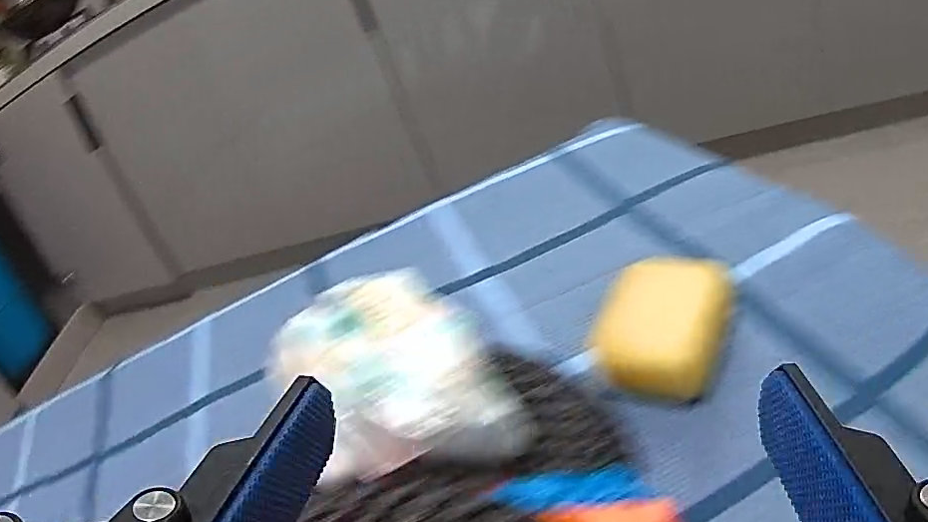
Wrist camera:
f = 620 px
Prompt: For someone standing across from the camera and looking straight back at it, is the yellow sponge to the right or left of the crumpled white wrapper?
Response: left

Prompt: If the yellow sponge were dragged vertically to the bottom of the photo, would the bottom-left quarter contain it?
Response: no

